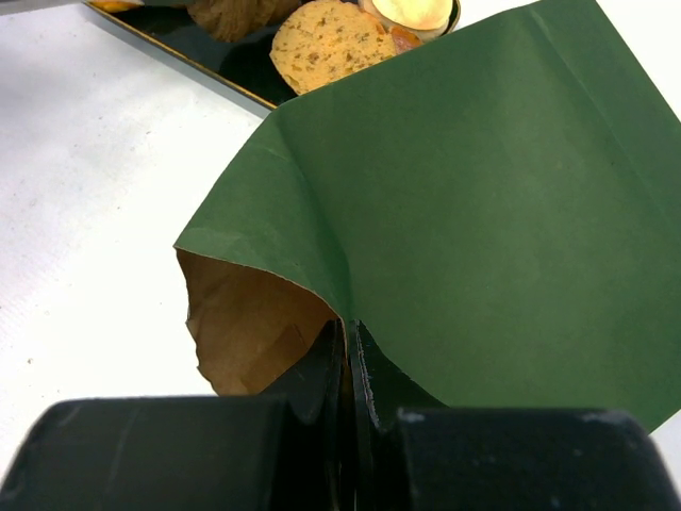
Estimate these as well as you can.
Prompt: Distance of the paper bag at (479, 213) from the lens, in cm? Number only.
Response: 17.8

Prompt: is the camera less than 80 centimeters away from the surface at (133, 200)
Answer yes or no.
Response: yes

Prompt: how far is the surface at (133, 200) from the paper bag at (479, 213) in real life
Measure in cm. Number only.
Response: 27.9

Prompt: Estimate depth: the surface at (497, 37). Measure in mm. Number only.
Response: 186

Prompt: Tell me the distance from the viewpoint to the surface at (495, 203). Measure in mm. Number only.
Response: 179

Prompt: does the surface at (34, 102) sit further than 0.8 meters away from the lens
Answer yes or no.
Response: no

